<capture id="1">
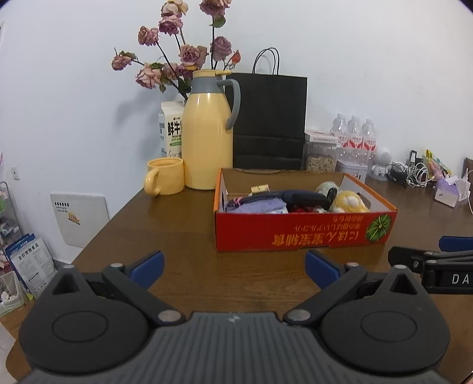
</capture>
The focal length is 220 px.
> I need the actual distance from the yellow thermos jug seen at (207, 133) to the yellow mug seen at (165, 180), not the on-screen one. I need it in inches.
6.1 inches
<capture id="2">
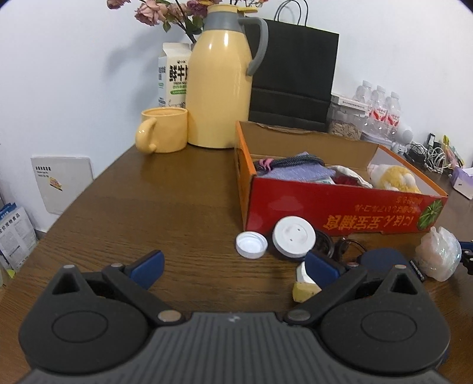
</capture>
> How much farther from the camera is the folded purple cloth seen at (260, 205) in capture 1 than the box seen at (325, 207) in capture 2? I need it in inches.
6.9 inches
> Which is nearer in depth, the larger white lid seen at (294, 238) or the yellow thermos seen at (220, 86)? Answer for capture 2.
the larger white lid
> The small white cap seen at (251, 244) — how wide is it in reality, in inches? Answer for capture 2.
1.2 inches
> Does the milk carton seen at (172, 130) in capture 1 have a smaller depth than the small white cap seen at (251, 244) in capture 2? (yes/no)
no
